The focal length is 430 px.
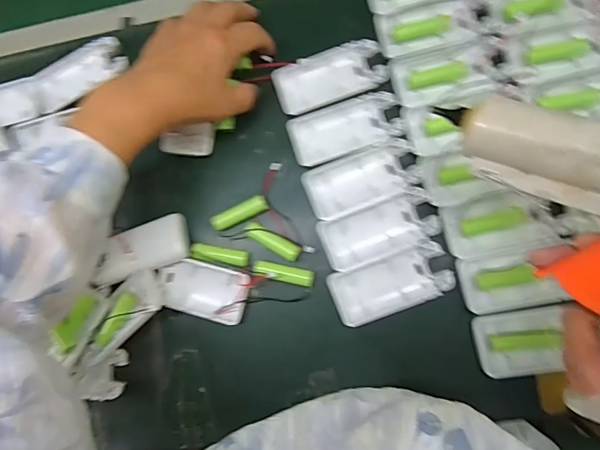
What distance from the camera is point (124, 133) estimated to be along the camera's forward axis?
298 mm

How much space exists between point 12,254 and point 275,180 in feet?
0.719

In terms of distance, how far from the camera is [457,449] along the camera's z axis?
0.912 ft

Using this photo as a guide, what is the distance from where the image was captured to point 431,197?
1.219 feet

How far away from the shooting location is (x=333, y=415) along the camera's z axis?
0.979 ft

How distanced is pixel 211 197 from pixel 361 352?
0.645ft

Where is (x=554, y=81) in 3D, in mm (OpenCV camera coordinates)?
(207, -120, 367)

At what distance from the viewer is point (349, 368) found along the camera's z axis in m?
0.402

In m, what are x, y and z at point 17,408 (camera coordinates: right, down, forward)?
(-0.143, 0.091, 0.214)

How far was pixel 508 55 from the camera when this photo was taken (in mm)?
377

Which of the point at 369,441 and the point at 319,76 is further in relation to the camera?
the point at 319,76

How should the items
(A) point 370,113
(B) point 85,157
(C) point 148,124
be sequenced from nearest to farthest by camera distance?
(B) point 85,157 → (C) point 148,124 → (A) point 370,113

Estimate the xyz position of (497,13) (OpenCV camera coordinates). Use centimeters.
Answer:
(16.9, -18.5, 37.9)

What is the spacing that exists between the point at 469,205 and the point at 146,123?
10.48 inches

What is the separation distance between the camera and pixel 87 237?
0.294 meters

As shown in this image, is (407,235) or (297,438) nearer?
(297,438)

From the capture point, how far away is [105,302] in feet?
1.237

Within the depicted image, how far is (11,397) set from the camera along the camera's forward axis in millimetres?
217

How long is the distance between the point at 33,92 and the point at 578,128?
0.467 meters

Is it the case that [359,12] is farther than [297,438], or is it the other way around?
[359,12]

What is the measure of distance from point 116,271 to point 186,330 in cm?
8.2

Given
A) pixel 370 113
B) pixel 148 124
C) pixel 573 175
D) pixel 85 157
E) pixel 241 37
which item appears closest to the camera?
pixel 573 175
